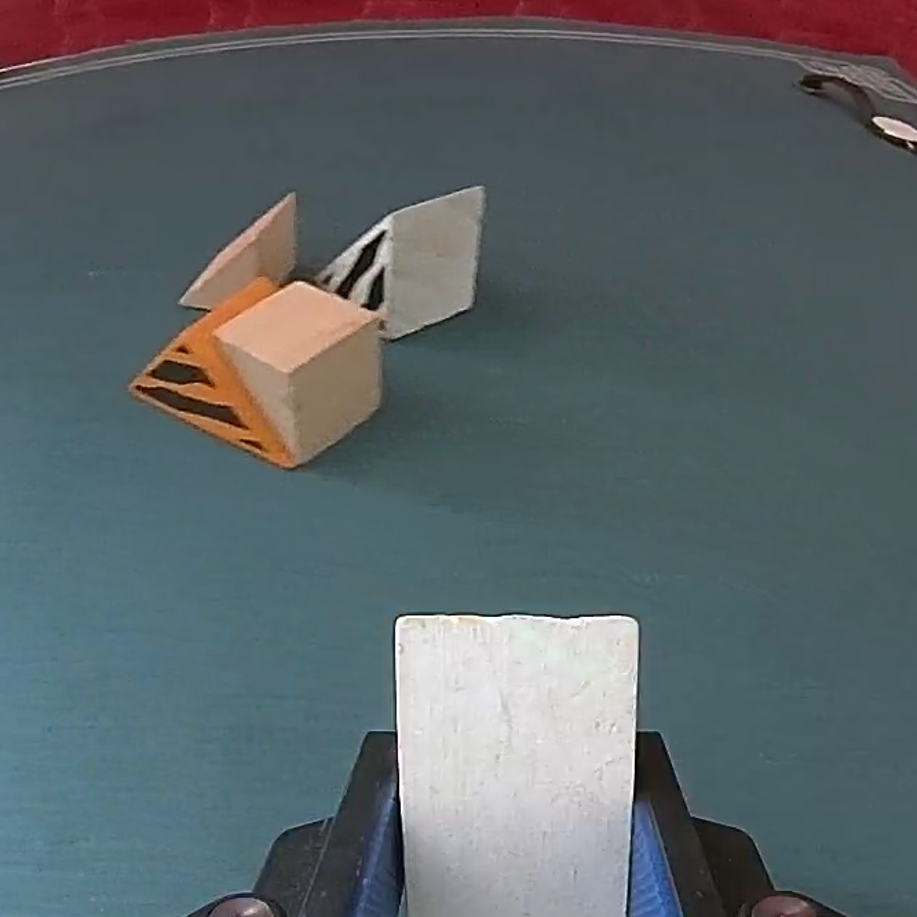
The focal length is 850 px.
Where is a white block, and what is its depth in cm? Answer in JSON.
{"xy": [512, 713], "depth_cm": 10.1}
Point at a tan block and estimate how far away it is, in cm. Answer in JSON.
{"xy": [306, 347], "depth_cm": 18.4}
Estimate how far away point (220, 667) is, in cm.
15.8
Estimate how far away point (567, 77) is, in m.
0.401
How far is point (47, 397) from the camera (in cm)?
20.6
